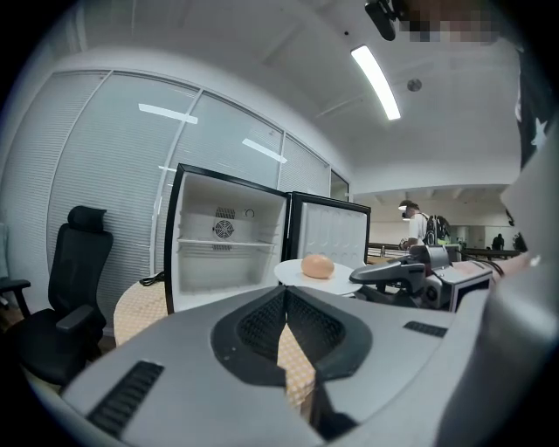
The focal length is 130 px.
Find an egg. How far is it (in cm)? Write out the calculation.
Pixel: (318, 265)
Opposite edges: (301, 266), (334, 266)
Span in the image = 334 − 301 = 33 px
Actual span ≈ 5.5 cm
Depth = focal length × actual span / span in the image = 130 × 5.5 / 33 = 21.7 cm
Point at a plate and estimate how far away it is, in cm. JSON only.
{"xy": [293, 274], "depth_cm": 21.7}
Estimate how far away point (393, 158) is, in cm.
214.9
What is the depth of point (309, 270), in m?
0.21
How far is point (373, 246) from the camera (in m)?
2.54
